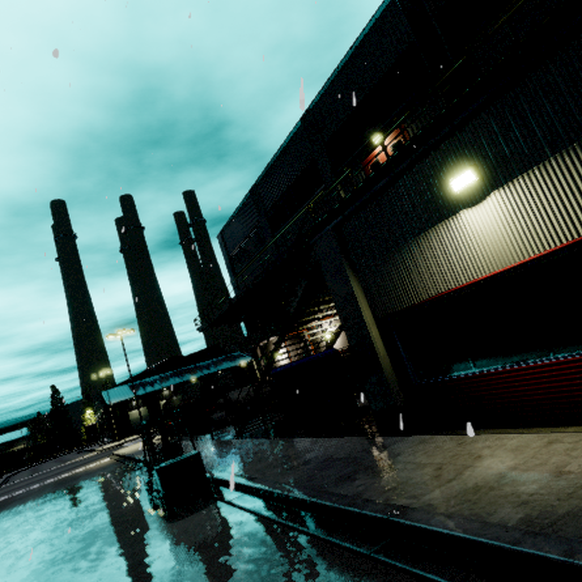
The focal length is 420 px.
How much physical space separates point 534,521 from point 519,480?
1.02 meters

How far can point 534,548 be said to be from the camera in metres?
3.58

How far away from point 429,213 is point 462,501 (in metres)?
4.91

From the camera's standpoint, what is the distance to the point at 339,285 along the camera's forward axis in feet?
33.6

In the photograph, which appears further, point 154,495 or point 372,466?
point 154,495

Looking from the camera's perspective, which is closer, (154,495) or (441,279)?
(441,279)

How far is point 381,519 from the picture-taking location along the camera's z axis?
521 centimetres

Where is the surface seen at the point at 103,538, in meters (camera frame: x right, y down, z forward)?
(-4.37, 5.73, 9.83)

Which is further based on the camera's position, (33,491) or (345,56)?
(33,491)

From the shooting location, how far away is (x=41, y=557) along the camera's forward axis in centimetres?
995

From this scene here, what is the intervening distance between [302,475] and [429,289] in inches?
175

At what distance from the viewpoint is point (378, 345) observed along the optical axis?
31.5ft

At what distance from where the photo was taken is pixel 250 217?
31.2 metres

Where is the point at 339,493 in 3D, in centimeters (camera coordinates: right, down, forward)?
(73, 309, 653)

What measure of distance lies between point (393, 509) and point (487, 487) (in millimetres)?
1150

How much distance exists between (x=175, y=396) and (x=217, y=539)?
55.8m

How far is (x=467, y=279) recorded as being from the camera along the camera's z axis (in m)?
7.48

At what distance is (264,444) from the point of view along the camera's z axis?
1390cm

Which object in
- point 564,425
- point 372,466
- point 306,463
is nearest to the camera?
point 564,425

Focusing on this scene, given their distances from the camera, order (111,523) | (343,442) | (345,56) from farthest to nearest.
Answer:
(345,56)
(111,523)
(343,442)

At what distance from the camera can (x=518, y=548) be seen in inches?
144

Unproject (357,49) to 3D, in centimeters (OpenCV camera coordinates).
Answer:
(305, -1121, 1907)

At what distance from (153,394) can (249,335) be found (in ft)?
147
